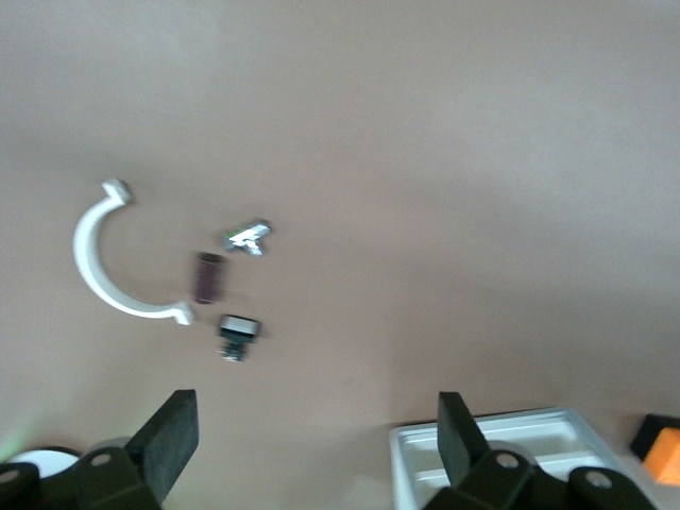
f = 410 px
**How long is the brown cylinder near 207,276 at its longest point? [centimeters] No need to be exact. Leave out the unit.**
6

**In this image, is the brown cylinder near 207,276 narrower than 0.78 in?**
No.

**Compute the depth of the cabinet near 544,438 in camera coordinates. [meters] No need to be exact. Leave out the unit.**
0.64

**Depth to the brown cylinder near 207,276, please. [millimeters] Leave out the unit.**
519

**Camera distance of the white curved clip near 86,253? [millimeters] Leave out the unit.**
509

